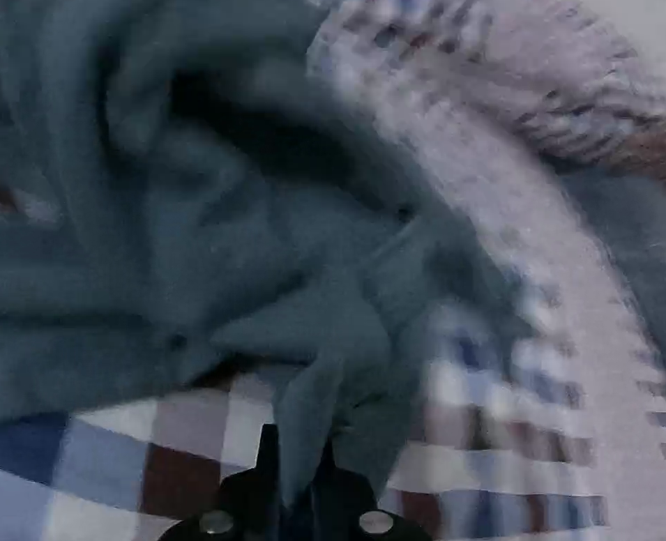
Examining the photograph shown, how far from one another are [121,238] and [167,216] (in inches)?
0.72

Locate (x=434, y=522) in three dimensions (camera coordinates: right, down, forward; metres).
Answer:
(0.050, 0.114, 0.170)

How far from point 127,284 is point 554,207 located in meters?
0.673

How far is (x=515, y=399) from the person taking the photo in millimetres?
262

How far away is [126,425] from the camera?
0.124 m

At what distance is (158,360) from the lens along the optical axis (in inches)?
5.59

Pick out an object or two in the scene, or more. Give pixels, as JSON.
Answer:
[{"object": "blue garment", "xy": [76, 180]}]

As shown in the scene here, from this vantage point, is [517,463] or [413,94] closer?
[517,463]

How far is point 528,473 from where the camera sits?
8.95 inches

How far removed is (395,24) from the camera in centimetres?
53.8

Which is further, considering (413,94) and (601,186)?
(601,186)

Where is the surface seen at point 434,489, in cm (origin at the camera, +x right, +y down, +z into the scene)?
(5.1, 10.2, 18.2)

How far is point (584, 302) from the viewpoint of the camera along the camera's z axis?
454 mm

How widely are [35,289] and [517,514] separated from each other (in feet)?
0.856

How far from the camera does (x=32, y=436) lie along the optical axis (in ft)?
0.337

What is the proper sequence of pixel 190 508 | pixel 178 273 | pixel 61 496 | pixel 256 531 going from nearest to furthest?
pixel 256 531 < pixel 61 496 < pixel 190 508 < pixel 178 273

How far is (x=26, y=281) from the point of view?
12.3 cm

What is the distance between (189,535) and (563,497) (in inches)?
10.75
